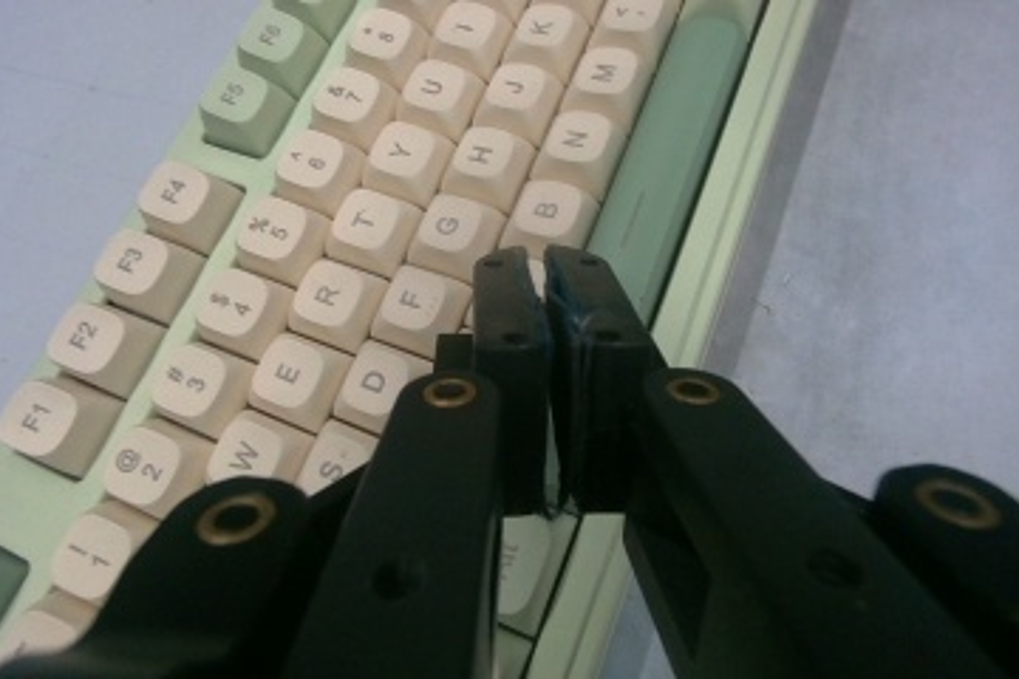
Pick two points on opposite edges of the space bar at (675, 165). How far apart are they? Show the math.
Physical span ≈ 1.7 cm
Opposite edges: (630, 149), (704, 176)
Apparent span = √((704 - 630)² + (176 - 149)²) = 79 px
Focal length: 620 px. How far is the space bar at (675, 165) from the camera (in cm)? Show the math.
Depth = focal length × physical span / apparent span = 620 × 1.7 / 79 = 13.3 cm
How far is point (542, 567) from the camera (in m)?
0.109
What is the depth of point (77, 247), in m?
0.194
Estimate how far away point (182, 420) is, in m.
0.129
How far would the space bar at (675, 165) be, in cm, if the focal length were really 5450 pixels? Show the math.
Depth = focal length × physical span / apparent span = 5450 × 1.7 / 79 = 117.3 cm
